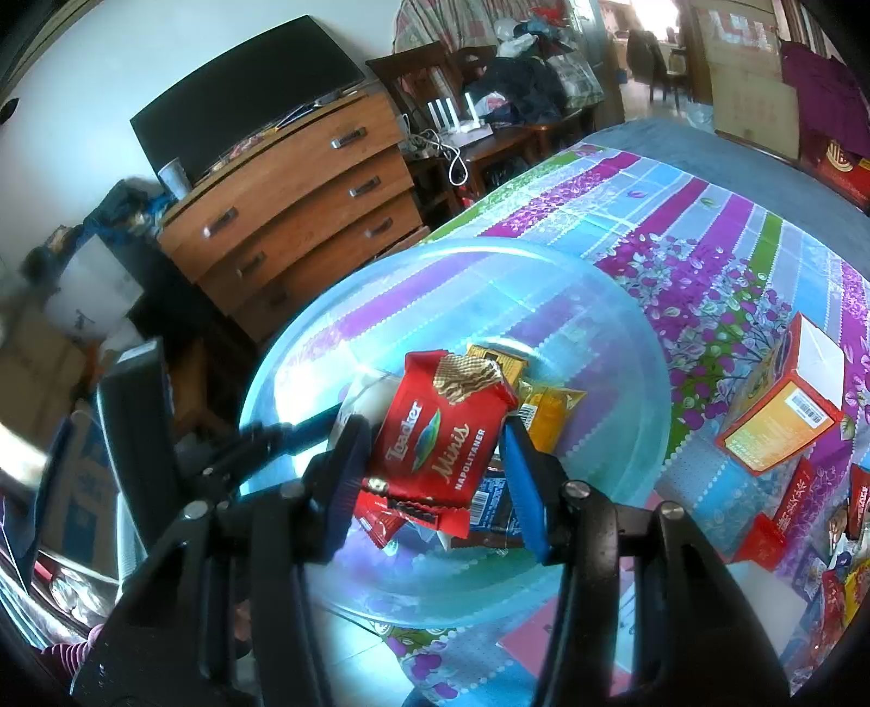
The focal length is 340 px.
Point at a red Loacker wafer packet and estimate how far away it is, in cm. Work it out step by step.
Position in the image: (436, 440)
Endpoints: (386, 417), (491, 455)
Apparent size = √((491 − 386)² + (455 − 417)²) = 112 px
Real size ≈ 3.8 cm
Depth = focal length × real size / apparent size = 340 × 3.8 / 112 = 11.5 cm
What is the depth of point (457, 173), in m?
1.18
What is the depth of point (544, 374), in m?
0.35
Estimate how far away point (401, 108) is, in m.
1.21
